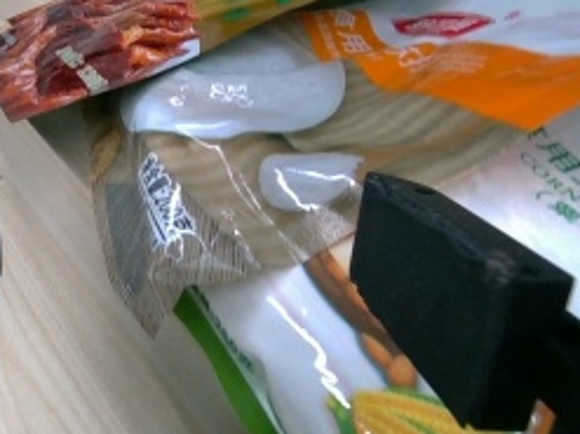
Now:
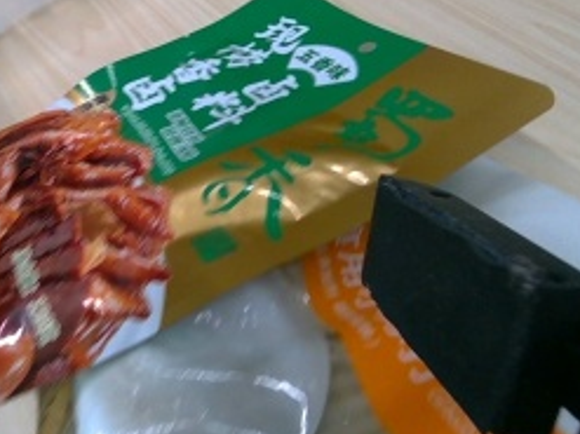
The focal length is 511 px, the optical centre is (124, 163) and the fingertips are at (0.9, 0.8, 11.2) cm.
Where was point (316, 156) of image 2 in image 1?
out of view
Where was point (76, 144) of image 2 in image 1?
out of view
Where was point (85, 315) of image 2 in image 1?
[131, 67]
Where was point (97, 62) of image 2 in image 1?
out of view
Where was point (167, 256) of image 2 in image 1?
[196, 28]
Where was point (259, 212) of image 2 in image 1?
out of view
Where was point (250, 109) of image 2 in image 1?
out of view
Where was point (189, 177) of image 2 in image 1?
out of view
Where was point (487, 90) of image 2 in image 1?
out of view
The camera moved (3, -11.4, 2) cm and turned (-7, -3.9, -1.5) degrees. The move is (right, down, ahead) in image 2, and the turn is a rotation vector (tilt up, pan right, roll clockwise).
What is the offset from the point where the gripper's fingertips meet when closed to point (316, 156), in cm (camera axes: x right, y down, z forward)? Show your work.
In image 1: out of view, so can't triangulate
Depth ≈ 19.2 cm
Right of the camera = (x − centre x) × depth ÷ focal length = (316 − 124) × 19.2 ÷ 511 = 7.2 cm
Down from the camera = (y − centre y) × depth ÷ focal length = (156 − 163) × 19.2 ÷ 511 = -0.3 cm
From the fingertips = (right, down, depth) − fingertips = (7.2, -0.3, 19.2) − (0.9, 0.8, 11.2) = (6.3, -1.1, 8.0) cm
Is that point where the fingertips would close? no
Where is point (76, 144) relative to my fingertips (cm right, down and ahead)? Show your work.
In image 1: out of view, so can't triangulate
Depth ≈ 24.2 cm
Right of the camera = (x − centre x) × depth ÷ focal length = (76 − 124) × 24.2 ÷ 511 = -2.3 cm
Down from the camera = (y − centre y) × depth ÷ focal length = (144 − 163) × 24.2 ÷ 511 = -0.9 cm
From the fingertips = (right, down, depth) − fingertips = (-2.3, -0.9, 24.2) − (0.9, 0.8, 11.2) = (-3.2, -1.7, 13.0) cm
Is that point where the fingertips would close? no
